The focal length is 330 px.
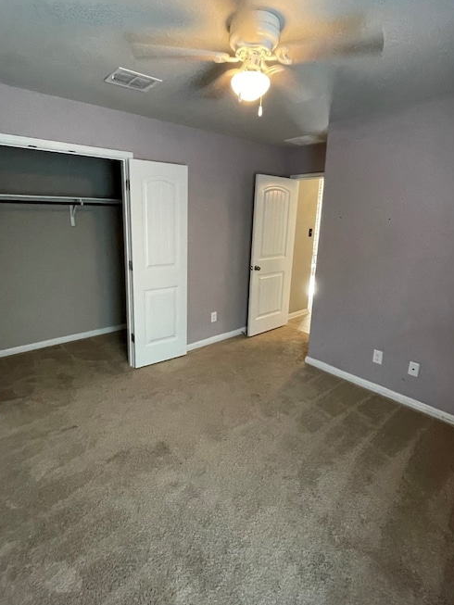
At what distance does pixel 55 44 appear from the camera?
62.6 inches

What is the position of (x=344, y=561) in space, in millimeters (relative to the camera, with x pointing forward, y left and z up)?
(1672, -548, -1216)

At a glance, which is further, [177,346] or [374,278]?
[177,346]

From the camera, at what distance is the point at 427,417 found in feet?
9.11

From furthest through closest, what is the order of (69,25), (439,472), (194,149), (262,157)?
1. (262,157)
2. (194,149)
3. (439,472)
4. (69,25)

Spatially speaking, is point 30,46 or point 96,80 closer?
point 30,46

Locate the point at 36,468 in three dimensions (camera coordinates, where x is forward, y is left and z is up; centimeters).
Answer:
(208, 118, -102)

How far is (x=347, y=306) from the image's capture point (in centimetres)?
317

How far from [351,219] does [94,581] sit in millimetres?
3000

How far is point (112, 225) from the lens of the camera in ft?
13.1

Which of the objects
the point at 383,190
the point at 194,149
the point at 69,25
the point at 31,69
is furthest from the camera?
the point at 194,149

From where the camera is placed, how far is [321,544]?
5.72 feet

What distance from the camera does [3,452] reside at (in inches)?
86.1

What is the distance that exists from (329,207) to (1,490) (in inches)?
127

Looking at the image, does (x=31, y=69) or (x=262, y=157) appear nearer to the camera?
(x=31, y=69)

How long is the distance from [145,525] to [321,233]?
2677 millimetres

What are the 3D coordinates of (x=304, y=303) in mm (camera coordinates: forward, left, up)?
(5168, -1186, 8)

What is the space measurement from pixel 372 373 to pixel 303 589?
196 cm

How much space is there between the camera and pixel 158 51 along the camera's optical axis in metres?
1.63

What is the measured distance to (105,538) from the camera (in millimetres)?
1695

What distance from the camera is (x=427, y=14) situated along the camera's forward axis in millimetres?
1322

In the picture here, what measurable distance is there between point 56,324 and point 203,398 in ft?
6.97

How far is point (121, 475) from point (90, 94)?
2621 mm
